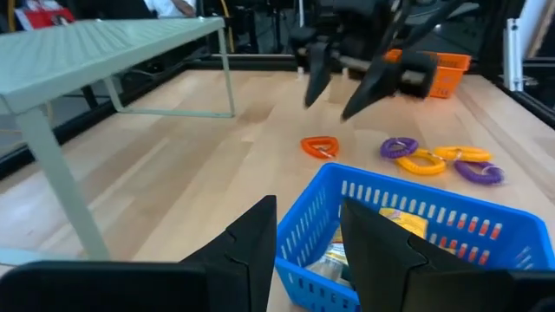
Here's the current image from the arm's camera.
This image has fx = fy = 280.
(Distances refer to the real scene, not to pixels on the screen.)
**distance point (456, 70) and point (329, 181)**
~39.6 cm.

**How far into the scene is point (52, 253), counting from the camera?**
~27.1 cm.

**Measure the straight-line distance from point (408, 161) to point (459, 99).**
~26.2 cm.

**From the camera's point of view, which is nearer: point (408, 161) or point (459, 99)?**
Point (408, 161).

**Say how far point (347, 129) is from point (534, 82).**
~44.8 cm.

**What is the depth value of point (534, 82)?**
~56.7 cm.

